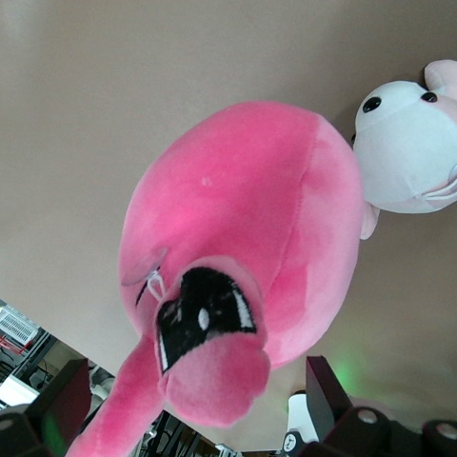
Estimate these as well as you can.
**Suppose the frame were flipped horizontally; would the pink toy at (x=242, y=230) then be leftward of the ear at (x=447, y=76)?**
no

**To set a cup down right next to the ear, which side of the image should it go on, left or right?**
right

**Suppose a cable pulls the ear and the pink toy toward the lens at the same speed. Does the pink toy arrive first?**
yes

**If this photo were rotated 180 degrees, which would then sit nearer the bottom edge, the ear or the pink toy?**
the ear

